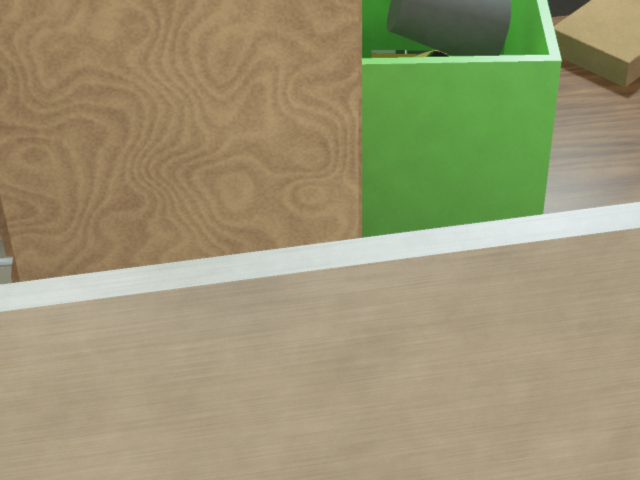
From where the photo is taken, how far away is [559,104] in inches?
62.05

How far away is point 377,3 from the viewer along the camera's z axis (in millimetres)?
1553

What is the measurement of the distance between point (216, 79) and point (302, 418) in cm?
25.8

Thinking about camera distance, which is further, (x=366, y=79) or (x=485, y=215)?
(x=485, y=215)

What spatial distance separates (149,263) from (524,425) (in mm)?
337

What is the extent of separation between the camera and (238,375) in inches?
29.18

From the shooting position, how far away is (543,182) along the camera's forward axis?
1.357m

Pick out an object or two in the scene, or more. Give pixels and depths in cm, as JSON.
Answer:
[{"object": "cup", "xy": [453, 24], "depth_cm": 134.6}]

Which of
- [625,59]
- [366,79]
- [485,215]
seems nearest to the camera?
[366,79]

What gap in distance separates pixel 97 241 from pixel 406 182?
44.2 cm

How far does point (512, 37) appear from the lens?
1522 millimetres

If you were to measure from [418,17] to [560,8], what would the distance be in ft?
2.182

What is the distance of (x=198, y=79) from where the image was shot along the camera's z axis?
90.9 cm

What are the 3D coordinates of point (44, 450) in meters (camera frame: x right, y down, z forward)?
(-0.154, 0.118, 0.755)

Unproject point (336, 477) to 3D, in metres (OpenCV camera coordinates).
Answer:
(0.010, 0.144, 0.815)

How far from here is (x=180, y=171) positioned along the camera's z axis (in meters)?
0.960

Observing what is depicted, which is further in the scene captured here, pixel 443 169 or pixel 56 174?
pixel 443 169

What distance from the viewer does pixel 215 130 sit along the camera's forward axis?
939 mm
